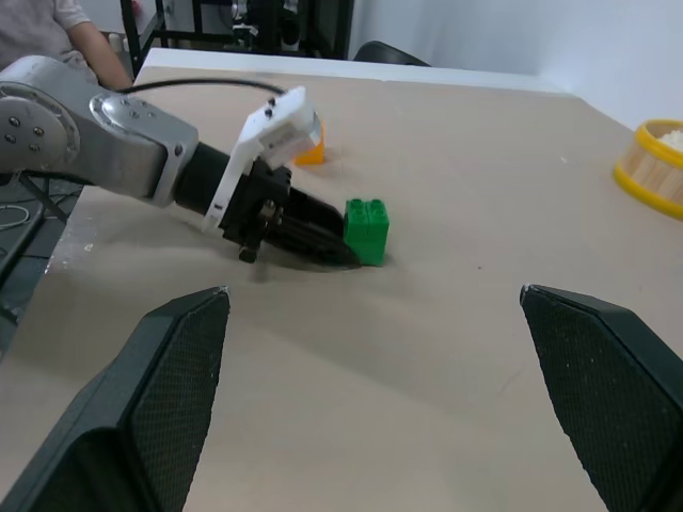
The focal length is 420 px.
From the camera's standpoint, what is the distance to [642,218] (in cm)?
45.4

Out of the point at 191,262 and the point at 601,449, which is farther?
the point at 191,262

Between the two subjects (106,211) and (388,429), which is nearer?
(388,429)

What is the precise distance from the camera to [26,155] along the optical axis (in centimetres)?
24.1

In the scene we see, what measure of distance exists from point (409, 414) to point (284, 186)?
161 mm

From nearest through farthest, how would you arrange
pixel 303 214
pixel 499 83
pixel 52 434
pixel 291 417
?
pixel 52 434 → pixel 291 417 → pixel 303 214 → pixel 499 83

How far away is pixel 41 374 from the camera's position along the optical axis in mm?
233

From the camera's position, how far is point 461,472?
8.42 inches

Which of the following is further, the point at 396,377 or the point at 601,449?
the point at 396,377

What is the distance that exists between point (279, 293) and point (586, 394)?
0.785 feet

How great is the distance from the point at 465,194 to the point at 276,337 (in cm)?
27.3

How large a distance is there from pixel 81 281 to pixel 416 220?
27.5 cm

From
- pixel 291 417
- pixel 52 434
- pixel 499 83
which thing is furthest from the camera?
pixel 499 83

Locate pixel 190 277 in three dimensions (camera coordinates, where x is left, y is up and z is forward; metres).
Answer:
(0.104, -0.016, 0.301)

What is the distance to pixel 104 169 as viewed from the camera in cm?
26.0

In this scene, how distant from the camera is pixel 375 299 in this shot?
30.8cm

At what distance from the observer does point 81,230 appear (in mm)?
327

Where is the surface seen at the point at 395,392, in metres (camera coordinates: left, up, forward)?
(-0.034, -0.080, 0.248)

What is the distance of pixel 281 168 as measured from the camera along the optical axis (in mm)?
290

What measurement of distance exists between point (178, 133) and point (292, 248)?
11.0 centimetres

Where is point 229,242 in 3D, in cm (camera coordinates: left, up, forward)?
(8.5, 1.0, 33.6)

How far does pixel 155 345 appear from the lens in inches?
2.69

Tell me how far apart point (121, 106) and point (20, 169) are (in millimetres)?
68
